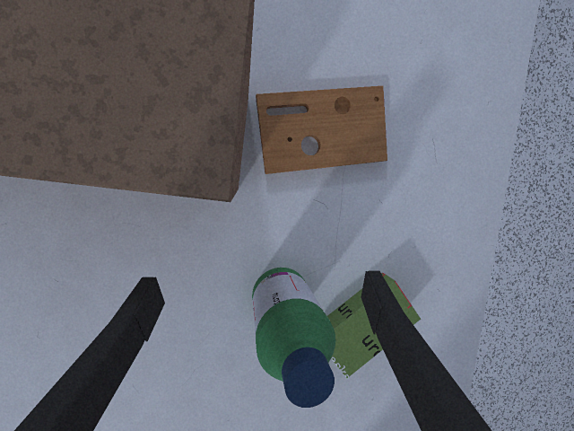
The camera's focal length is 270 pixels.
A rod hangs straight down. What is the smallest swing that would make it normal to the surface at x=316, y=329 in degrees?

About 57°

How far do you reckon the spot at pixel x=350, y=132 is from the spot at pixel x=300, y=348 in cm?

About 20.0 centimeters

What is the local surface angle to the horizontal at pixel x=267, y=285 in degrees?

About 90°

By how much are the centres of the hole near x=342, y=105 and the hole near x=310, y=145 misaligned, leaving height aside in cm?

About 4.9 centimeters

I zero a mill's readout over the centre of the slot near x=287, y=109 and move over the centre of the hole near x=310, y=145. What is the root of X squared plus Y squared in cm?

About 4.0 centimeters

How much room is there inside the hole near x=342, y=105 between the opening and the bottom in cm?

About 0.4 centimeters

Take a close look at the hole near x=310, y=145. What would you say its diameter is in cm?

About 1.9 centimeters

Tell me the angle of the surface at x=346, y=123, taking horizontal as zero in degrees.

About 0°

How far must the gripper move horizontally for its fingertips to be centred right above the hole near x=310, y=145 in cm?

About 10.1 centimeters

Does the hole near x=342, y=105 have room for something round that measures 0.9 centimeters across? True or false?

True

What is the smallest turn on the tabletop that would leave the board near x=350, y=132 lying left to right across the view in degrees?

About 6°

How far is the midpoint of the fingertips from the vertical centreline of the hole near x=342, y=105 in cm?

About 15.1 centimeters

